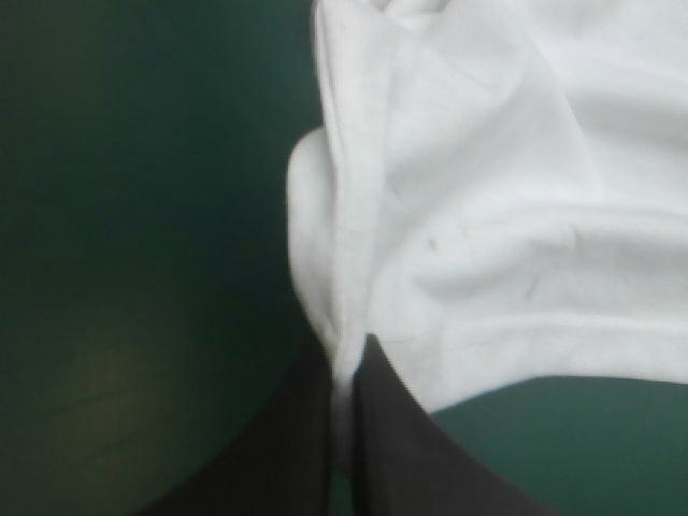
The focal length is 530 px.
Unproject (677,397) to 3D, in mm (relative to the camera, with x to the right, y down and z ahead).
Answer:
(129, 63, 205)

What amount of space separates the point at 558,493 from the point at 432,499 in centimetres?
17.6

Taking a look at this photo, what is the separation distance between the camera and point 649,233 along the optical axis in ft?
0.641

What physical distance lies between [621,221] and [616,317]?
0.037 meters

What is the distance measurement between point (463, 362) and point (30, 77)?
0.202 meters

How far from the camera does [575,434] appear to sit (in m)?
0.205

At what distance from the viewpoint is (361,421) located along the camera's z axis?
0.084 m

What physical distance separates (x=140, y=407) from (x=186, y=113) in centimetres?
11.7

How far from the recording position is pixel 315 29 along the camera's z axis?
0.215 m

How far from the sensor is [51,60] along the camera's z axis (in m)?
0.214

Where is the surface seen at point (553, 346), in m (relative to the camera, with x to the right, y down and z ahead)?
(0.080, 0.043, 0.200)

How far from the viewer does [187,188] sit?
21.2 centimetres

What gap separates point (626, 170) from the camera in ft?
0.681

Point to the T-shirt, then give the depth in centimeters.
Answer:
[484,214], 20.0 centimeters

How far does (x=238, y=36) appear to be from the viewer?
214 millimetres
